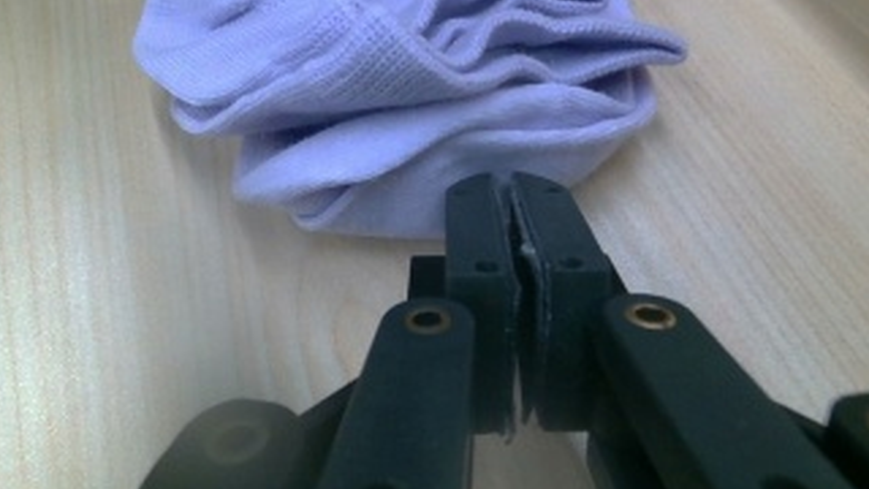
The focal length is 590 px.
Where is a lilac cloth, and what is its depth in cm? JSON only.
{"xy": [392, 31], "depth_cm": 8.3}
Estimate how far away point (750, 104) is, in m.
0.125
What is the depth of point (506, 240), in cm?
7.7
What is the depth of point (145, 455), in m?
0.103
